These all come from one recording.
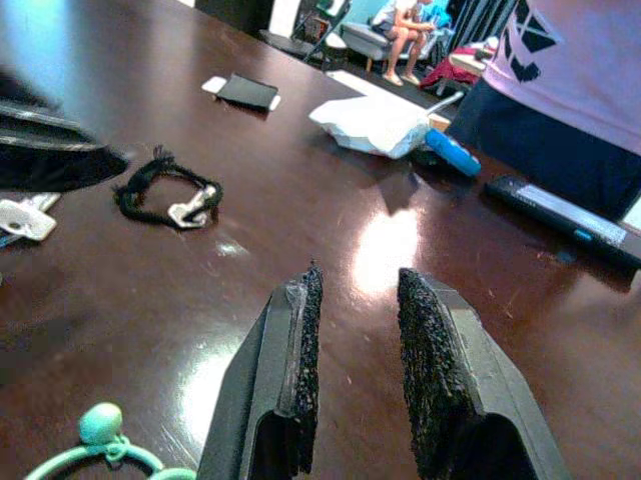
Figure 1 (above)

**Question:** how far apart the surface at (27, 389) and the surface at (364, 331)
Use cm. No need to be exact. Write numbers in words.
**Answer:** fifteen centimetres

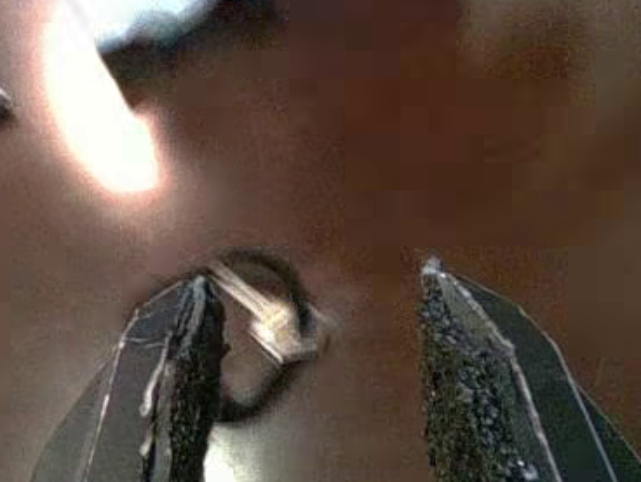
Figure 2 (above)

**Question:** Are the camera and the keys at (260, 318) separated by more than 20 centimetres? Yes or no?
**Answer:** yes

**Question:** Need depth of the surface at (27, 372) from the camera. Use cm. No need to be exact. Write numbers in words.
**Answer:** twenty-four centimetres

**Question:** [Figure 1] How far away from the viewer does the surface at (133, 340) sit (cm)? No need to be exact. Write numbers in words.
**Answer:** eighteen centimetres

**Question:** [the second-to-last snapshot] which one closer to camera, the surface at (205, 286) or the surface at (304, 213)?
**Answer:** the surface at (205, 286)

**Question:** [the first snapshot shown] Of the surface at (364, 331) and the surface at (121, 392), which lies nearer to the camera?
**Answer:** the surface at (121, 392)

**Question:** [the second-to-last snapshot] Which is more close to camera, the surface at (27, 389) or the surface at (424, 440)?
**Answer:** the surface at (424, 440)

